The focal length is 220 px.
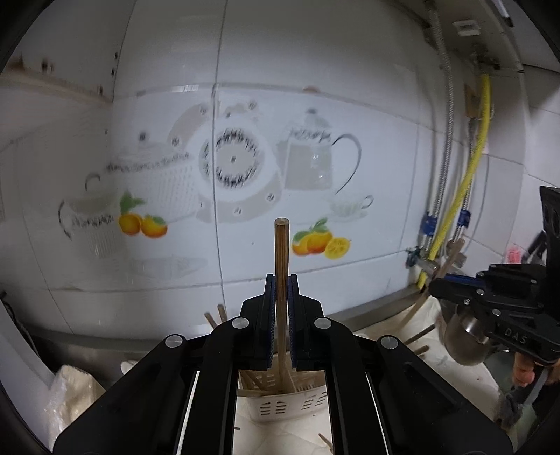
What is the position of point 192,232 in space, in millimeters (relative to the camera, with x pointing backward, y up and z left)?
(-244, -8, 108)

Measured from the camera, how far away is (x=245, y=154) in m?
0.23

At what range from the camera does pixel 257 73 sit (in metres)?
0.20

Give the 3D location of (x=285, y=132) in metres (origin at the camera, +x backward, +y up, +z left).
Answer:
(-0.236, 0.110, -0.004)

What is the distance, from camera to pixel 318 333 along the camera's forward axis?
0.240 feet

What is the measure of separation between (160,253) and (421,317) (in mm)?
594

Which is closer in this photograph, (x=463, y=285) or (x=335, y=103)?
(x=463, y=285)

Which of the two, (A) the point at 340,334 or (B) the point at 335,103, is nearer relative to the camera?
(A) the point at 340,334

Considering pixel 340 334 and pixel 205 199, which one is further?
pixel 205 199

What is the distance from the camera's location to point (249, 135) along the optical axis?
0.23 meters

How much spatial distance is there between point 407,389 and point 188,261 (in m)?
0.27

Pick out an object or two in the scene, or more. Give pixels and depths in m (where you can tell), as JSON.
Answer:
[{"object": "wooden chopstick", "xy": [282, 252]}, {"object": "plastic bag", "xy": [70, 396]}, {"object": "white slotted utensil holder", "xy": [280, 403], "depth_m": 0.211}]

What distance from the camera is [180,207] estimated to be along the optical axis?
229mm

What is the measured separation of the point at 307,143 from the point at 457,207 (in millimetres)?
352

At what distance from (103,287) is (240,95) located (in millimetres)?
316

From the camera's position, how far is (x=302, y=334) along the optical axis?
7.2 centimetres

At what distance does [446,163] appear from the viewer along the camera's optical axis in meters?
0.29

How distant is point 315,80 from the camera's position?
0.727ft
